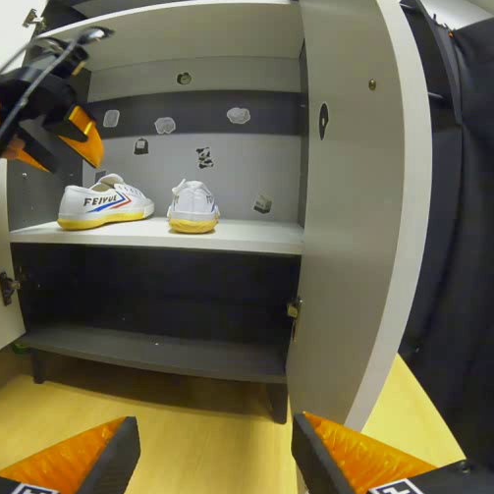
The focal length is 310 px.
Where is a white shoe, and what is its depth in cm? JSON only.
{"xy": [192, 211], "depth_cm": 39.6}
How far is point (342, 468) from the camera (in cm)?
8.6
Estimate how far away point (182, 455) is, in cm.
40.0
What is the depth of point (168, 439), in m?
0.43
